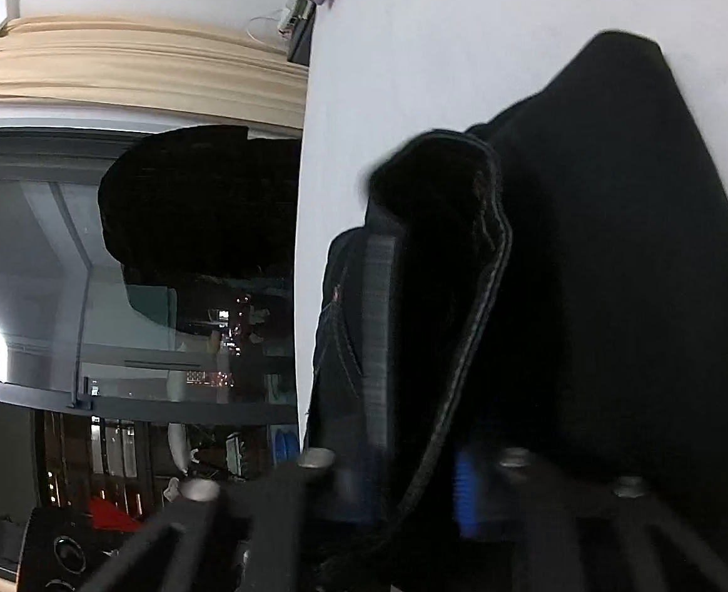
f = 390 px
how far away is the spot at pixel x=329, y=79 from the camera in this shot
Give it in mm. 559 millimetres
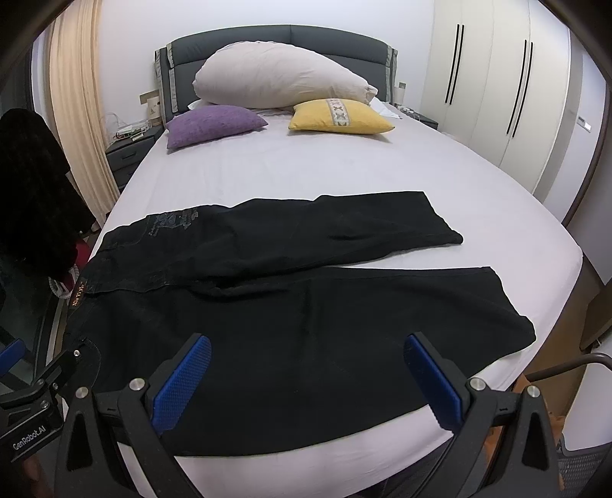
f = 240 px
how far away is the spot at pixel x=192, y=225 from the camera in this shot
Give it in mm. 362 millimetres
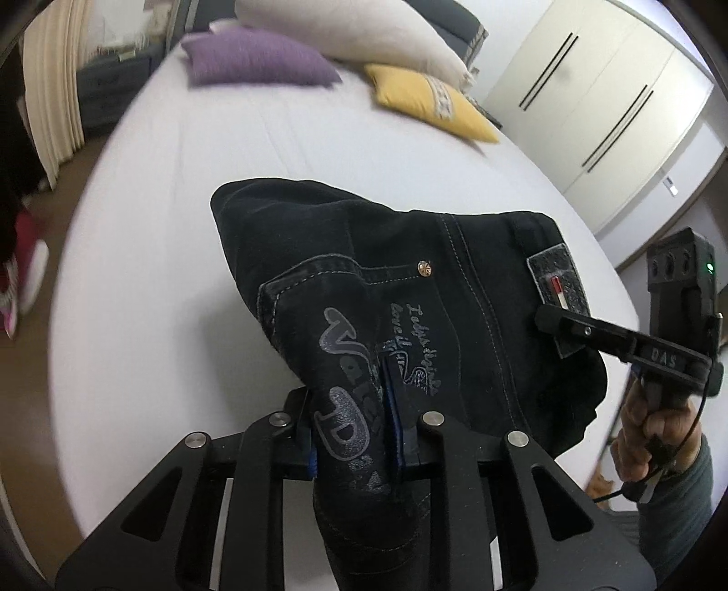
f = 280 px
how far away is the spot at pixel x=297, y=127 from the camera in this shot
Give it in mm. 478 millimetres
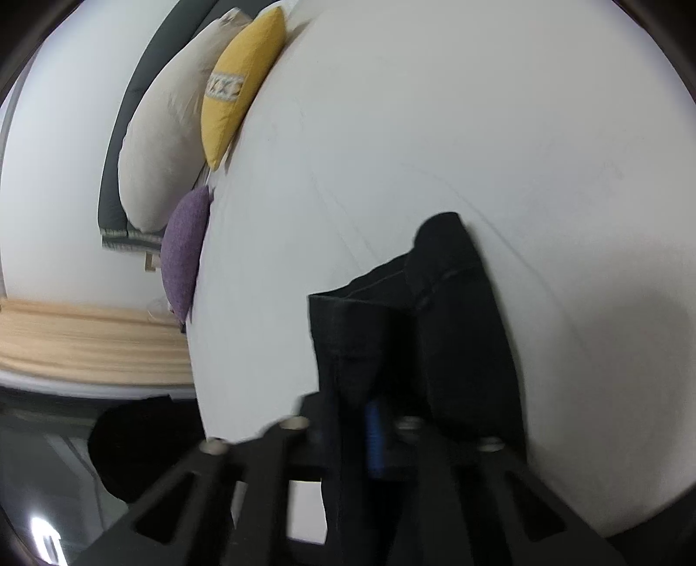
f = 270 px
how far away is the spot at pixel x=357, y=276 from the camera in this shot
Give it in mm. 161 millimetres
